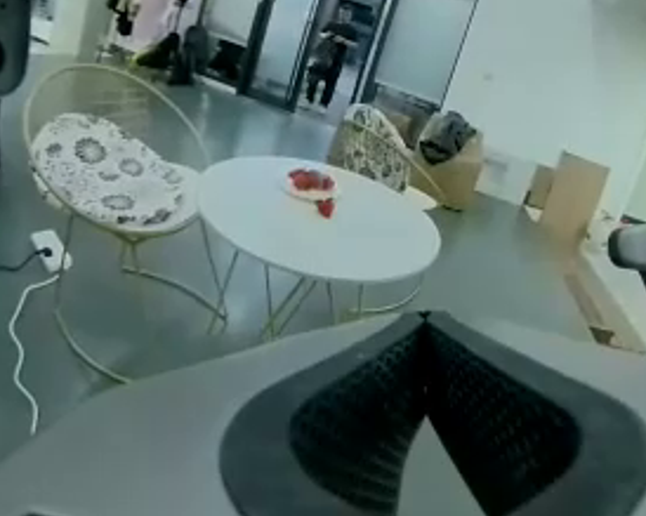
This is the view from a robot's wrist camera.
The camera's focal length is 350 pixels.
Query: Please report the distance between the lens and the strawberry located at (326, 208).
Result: approximately 681mm
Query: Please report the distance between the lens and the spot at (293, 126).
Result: approximately 3875mm
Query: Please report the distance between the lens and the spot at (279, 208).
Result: approximately 668mm
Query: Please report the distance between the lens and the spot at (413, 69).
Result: approximately 3510mm
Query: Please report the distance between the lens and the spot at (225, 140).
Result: approximately 3015mm
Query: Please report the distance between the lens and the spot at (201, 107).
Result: approximately 3573mm
